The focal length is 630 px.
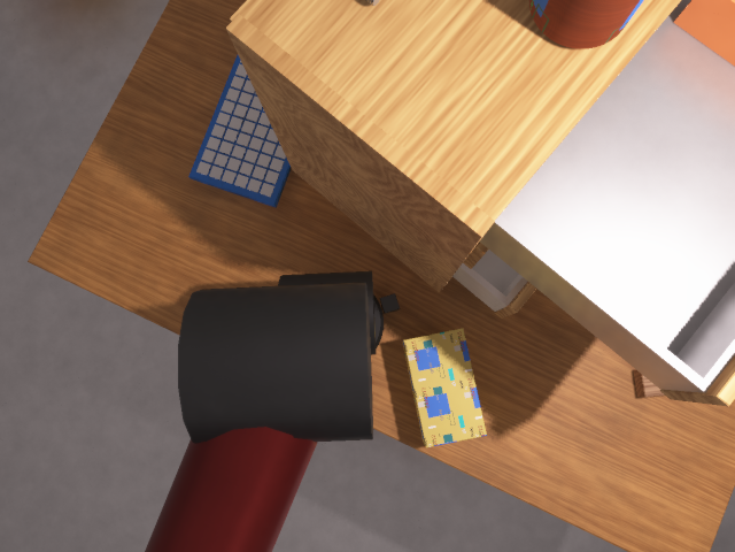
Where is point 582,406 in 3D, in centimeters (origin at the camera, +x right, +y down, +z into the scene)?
(28.6, 17.3, 83.6)

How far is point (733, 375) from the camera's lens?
0.485 metres

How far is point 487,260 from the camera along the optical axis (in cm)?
84.7

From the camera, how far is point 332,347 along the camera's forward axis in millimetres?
330

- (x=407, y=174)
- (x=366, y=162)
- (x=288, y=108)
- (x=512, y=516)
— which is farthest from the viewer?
(x=512, y=516)

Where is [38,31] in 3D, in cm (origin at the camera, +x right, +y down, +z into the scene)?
(-99.6, -73.9, 190.5)

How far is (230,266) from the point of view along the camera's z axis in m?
0.874

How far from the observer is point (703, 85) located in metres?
0.621

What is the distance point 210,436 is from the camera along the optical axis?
346 mm

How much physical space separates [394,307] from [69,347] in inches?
50.56

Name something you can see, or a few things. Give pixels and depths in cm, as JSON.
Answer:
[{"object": "box", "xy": [443, 388], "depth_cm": 78.3}]

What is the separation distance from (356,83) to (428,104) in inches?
2.39

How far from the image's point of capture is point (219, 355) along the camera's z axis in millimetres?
331

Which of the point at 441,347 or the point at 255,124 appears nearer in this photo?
the point at 441,347

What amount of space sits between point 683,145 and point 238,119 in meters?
0.569

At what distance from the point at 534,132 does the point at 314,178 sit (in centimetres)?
38.0

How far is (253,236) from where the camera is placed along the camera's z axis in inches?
34.63

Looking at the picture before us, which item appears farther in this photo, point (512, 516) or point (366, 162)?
point (512, 516)
